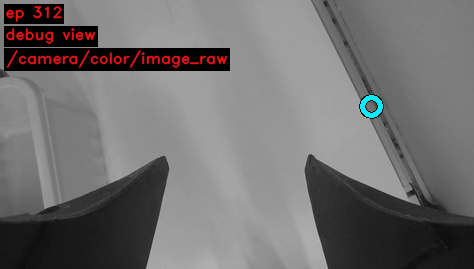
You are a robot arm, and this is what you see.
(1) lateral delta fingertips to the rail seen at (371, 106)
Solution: right: 0.229 m
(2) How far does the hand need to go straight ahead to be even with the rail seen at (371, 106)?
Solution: 0.212 m
